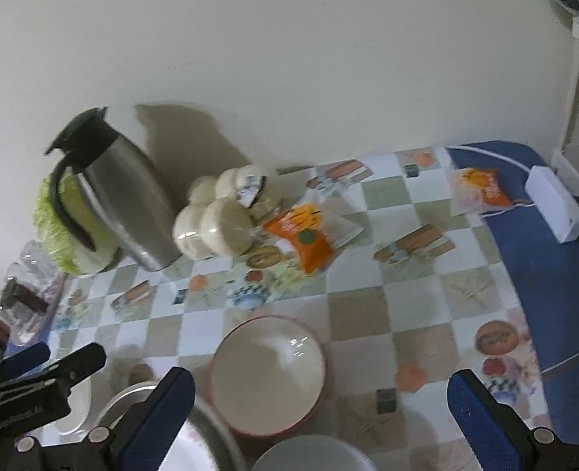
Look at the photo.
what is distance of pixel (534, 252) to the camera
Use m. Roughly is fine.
around 0.29 m
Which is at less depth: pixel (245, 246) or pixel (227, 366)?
pixel (227, 366)
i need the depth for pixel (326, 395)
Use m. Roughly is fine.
around 0.27 m
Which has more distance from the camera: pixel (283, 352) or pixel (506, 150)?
pixel (506, 150)
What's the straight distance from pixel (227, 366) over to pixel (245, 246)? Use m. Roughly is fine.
around 0.18 m
